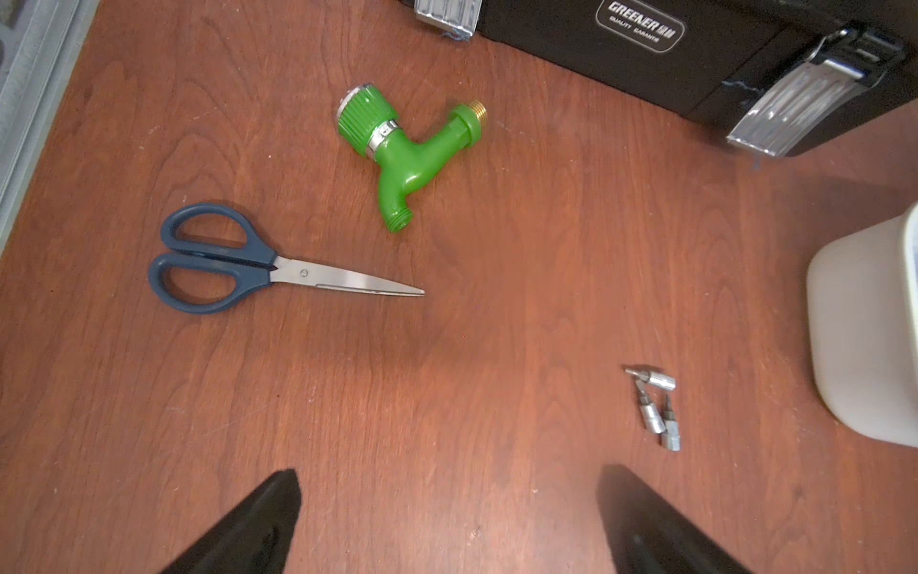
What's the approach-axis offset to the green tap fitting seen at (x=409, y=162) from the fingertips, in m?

0.167 metres

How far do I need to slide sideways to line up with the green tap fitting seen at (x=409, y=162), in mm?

28 millimetres to the left

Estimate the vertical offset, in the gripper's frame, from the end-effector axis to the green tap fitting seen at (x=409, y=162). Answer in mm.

66 millimetres up

